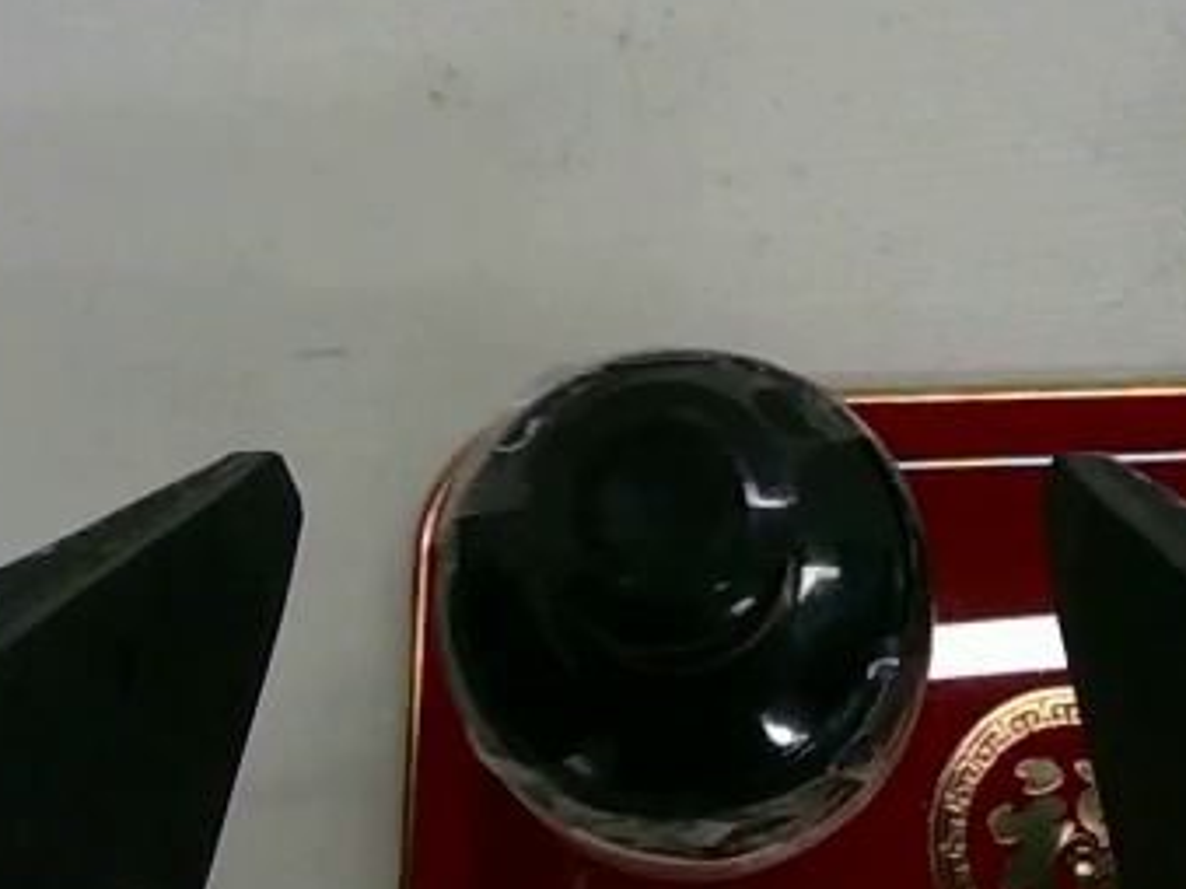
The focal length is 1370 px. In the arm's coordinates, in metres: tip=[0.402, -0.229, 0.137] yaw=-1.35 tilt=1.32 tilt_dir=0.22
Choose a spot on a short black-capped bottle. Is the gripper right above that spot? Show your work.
Short black-capped bottle: pixel (680, 575)
Going straight down, the gripper lands at: (662, 486)
Offset right in the image ≈ 0.001 m
Offset up in the image ≈ -0.017 m
Image right, in the arm's axes = (cos(yaw), sin(yaw)) = (cos(-1.35), sin(-1.35)) = (0.219, -0.976)
Image up, in the arm's axes = (-sin(yaw), cos(yaw)) = (0.976, 0.219)
Move = offset right * image right + offset up * image up = 0.001 * (0.219, -0.976) + (-0.017) * (0.976, 0.219) = (-0.016, -0.005) m
Goal = tip + move = (0.402, -0.229) + (-0.016, -0.005) = (0.386, -0.234) m
Distance to move = sqrt((-0.016)^2 + (-0.005)^2) = 0.017 m
Lined up (within 0.02 m)? 0.017 < 0.02, so yes
